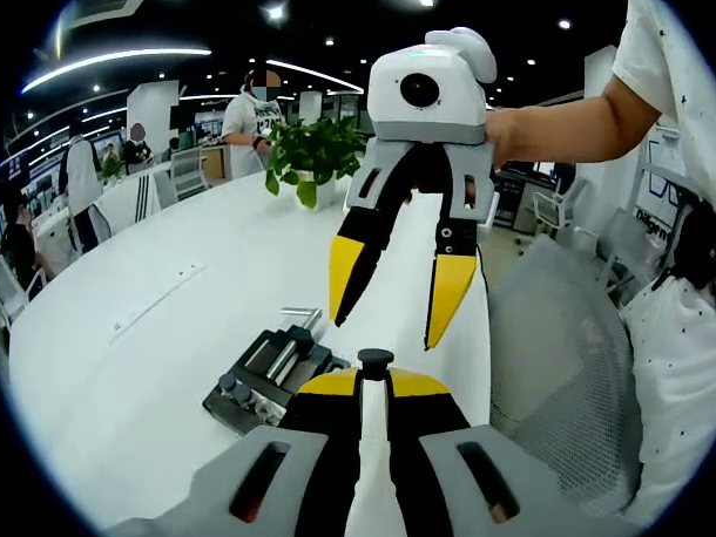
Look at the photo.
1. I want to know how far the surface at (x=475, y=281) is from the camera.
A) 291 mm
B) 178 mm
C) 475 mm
C
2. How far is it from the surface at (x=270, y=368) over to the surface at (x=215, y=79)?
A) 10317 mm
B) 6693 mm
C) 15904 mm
B
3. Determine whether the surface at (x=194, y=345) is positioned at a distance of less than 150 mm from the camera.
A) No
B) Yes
A
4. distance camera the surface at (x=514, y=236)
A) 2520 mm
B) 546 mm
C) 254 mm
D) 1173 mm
A
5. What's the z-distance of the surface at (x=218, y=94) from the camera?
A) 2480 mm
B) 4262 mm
B
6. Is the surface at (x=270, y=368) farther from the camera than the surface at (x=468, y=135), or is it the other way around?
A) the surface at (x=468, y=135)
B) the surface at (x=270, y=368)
B
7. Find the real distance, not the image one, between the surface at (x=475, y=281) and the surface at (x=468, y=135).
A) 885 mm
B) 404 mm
B
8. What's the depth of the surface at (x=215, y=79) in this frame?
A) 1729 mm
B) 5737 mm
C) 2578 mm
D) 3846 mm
D
